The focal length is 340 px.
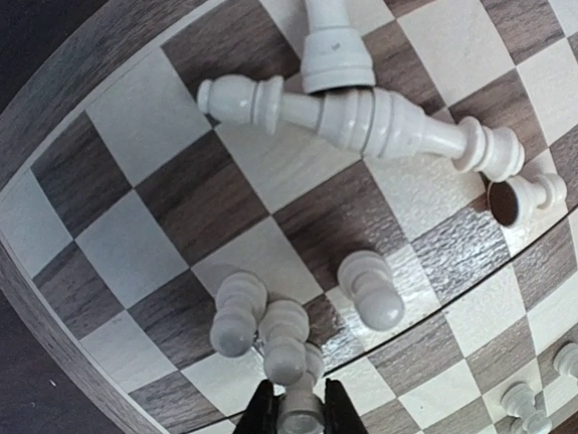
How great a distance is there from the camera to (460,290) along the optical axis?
10.4 cm

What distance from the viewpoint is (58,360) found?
11.2 centimetres

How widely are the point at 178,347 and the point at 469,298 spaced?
10.3 cm

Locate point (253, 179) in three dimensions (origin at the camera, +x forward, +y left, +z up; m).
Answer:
(0.095, 0.010, 0.010)

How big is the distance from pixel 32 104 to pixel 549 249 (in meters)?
0.190

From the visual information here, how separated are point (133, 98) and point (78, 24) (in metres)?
0.058

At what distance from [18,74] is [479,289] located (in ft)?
0.667

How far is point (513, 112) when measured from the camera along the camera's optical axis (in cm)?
8.9

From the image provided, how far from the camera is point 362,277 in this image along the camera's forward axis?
0.296 ft

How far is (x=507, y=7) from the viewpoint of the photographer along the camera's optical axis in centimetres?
8.0

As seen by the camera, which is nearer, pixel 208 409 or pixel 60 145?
pixel 60 145

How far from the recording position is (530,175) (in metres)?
0.094

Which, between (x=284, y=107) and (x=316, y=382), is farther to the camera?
(x=316, y=382)

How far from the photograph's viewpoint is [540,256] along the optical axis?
0.101 meters

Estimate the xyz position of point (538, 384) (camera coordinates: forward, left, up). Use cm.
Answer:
(12.0, -12.0, -8.1)

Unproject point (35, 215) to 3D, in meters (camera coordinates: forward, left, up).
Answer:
(0.097, 0.089, 0.001)

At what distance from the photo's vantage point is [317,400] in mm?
82

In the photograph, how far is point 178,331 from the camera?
4.22 inches

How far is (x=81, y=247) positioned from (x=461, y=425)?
6.89 inches

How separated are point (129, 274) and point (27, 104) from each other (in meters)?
0.069
